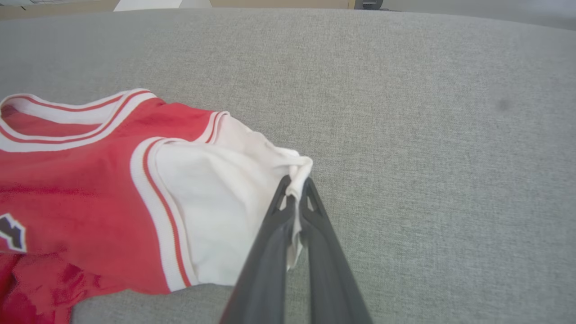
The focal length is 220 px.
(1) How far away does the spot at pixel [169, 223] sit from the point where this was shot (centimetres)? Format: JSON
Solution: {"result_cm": 13.5}
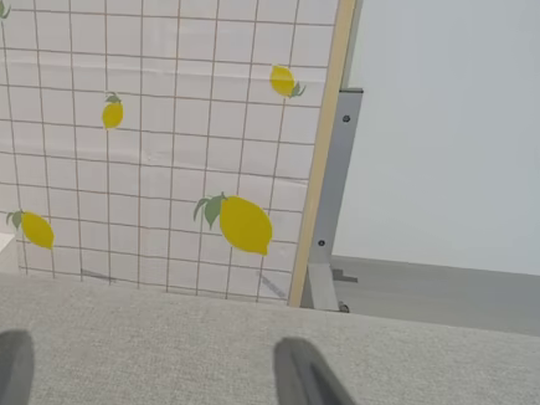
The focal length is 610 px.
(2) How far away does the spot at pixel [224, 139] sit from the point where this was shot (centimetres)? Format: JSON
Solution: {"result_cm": 88.5}
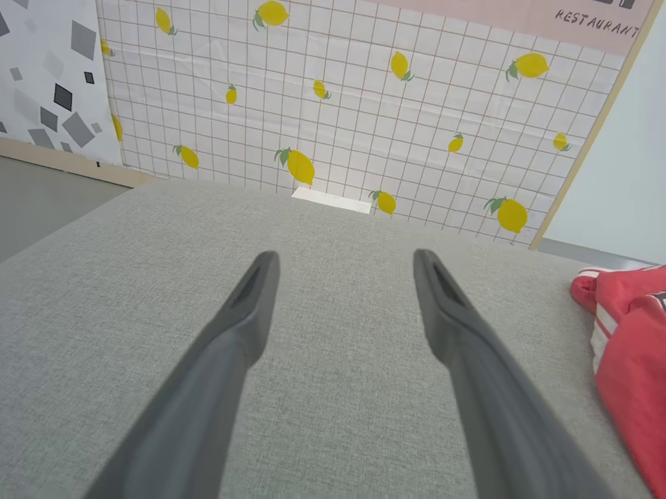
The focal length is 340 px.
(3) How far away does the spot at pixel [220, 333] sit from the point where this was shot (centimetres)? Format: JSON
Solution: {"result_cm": 7.6}
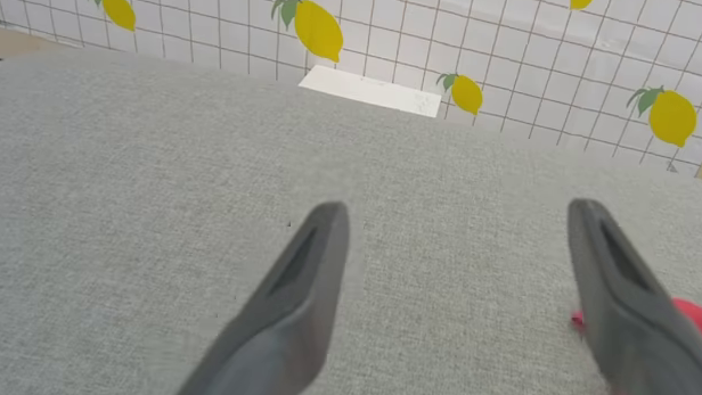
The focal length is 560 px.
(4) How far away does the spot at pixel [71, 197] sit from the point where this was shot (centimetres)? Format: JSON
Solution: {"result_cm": 28.4}
